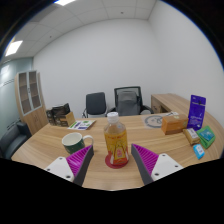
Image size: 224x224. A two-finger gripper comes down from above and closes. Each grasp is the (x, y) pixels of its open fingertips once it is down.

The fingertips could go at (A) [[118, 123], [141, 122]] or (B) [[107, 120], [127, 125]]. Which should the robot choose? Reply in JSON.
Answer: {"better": "B", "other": "finger_hits_object"}

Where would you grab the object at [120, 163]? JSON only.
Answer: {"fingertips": [[102, 124], [125, 124]]}

